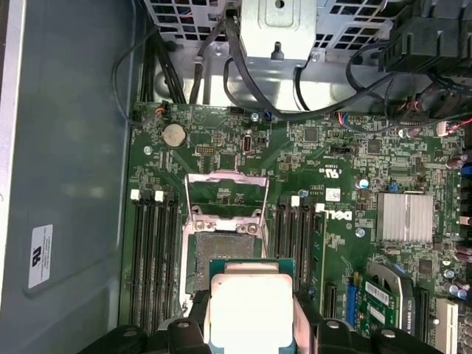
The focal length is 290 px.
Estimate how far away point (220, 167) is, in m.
0.264
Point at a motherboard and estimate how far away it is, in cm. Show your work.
Pixel: (380, 219)
Endpoints: (124, 215), (460, 235)
Size in pixels = sqrt((460 - 124)**2 + (235 - 215)**2) = 337 px
True size ~ 30.4 cm
Distance from the camera = focal length * true size / size in pixels = 290 * 30.4 / 337 = 26.2 cm
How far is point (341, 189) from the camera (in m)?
0.264
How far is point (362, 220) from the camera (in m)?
0.263
